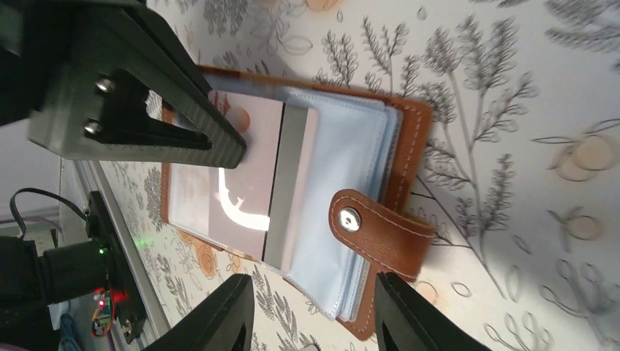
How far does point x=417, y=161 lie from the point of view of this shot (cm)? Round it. Estimated at 11 centimeters.
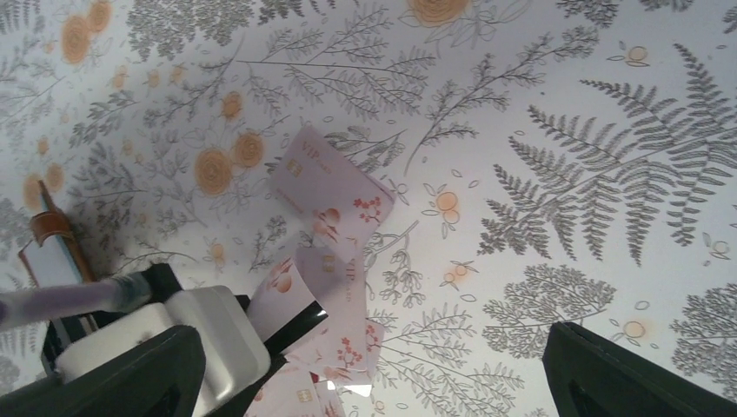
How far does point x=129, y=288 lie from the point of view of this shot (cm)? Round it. Estimated at 13 centimeters.
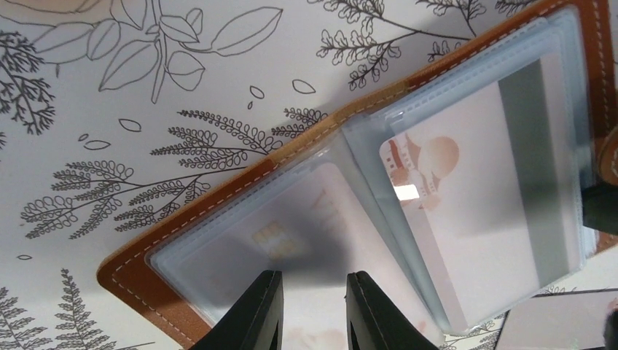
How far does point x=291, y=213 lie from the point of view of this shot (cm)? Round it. Estimated at 9 centimeters.
